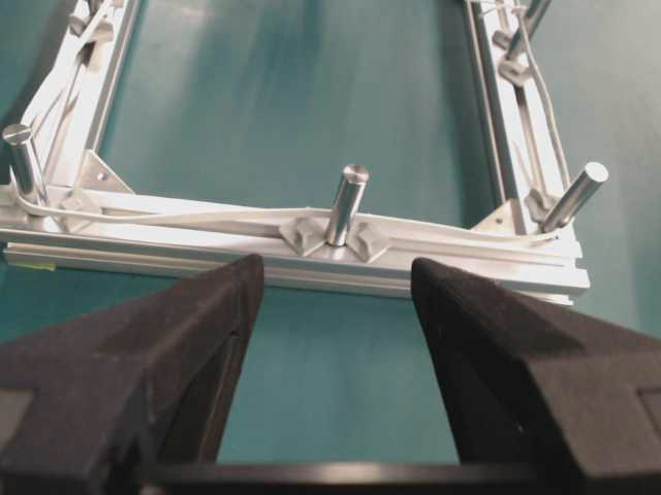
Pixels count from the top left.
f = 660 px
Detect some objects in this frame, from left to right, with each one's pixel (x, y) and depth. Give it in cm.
silver metal peg: [26, 168]; 28.9 cm
white cable: [55, 81]; 36.8 cm
white cable: [180, 220]; 33.1 cm
silver metal peg: [355, 177]; 29.6 cm
aluminum frame: [505, 248]; 35.7 cm
white cable: [545, 98]; 44.5 cm
silver metal peg: [594, 174]; 32.3 cm

